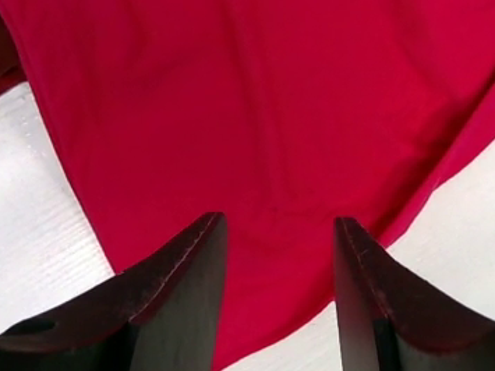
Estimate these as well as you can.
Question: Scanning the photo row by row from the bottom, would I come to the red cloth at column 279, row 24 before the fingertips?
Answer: No.

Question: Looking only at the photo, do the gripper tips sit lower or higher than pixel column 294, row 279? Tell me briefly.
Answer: In the photo, the gripper tips appear higher than pixel column 294, row 279.

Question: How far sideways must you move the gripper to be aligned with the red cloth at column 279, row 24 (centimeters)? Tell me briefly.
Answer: Estimate: 0.6 cm to the left.

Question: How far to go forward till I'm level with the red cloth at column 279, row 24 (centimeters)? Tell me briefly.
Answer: 14.6 cm ahead.

